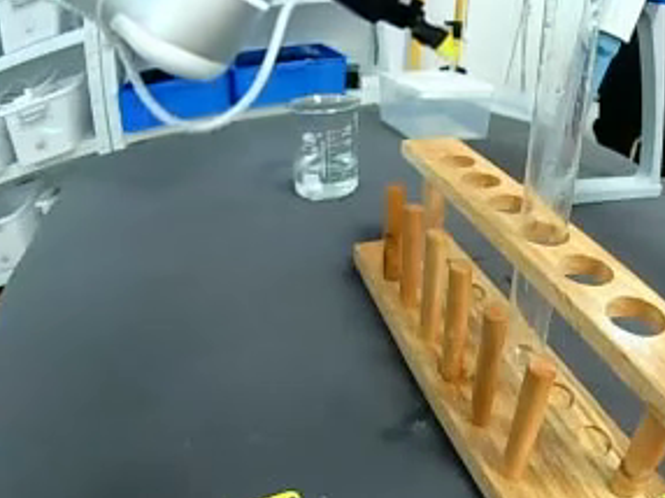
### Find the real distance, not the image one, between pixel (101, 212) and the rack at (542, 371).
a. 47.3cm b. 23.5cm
a

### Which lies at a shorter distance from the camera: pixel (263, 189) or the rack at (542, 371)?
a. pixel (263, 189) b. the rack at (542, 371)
b

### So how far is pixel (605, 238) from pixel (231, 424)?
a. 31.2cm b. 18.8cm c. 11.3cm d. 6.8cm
a

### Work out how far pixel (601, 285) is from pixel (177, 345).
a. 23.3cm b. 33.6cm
a

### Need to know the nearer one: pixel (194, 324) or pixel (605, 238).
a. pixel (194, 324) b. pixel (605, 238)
a

